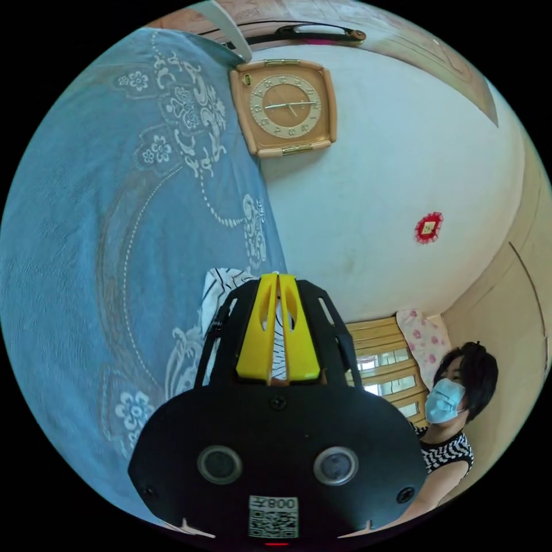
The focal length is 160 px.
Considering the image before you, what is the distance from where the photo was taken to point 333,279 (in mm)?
1681

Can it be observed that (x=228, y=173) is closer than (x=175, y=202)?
No

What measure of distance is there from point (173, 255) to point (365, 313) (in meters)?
2.681

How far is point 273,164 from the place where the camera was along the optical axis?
0.788 metres

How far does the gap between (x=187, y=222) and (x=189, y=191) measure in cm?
6.3

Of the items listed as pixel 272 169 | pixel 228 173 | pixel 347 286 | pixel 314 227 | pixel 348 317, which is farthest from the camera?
pixel 348 317

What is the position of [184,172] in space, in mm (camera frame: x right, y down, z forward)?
(-172, -193, 222)

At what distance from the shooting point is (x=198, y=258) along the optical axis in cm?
26.7

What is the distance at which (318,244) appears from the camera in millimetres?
1296

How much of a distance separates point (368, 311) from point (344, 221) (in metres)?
1.753

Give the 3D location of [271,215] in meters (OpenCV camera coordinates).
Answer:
(-0.053, -0.395, 0.940)

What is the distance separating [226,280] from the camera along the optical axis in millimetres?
340

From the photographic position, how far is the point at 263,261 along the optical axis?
71.6cm

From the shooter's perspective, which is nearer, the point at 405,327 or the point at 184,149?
the point at 184,149

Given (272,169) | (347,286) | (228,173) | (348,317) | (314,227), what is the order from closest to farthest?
(228,173)
(272,169)
(314,227)
(347,286)
(348,317)

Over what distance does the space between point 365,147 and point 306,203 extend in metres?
0.530

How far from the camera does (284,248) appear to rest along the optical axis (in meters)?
1.337

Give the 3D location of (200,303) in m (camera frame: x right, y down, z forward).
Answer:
(-0.139, 0.041, 0.262)

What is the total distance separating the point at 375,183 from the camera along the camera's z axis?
0.827 m

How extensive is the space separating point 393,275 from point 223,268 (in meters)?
1.859

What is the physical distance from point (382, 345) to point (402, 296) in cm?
89.6

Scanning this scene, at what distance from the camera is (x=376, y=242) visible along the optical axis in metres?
1.234
